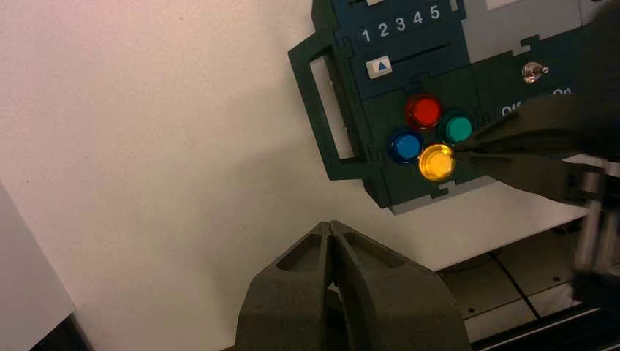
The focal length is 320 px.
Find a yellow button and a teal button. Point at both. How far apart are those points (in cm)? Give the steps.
Yellow button: at (436, 156), depth ≈ 27.7 cm
Teal button: at (459, 124), depth ≈ 27.1 cm
Offset across the image ≈ 3.3 cm
Depth offset = 27.7 − 27.1 = 0.6 cm
Total distance = √(offset across the image² + depth offset²) = √(3.3² + 0.6²) = 3.4 cm
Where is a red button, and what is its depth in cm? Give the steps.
Location: (422, 106)
Opposite edges: (406, 111), (440, 111)
Size in the image = 440 − 406 = 34 px
True size ≈ 2.8 cm
Depth = focal length × true size / size in the image = 320 × 2.8 / 34 = 26.4 cm
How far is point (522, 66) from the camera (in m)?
0.272
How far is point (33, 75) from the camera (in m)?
0.328
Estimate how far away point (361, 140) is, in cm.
27.9
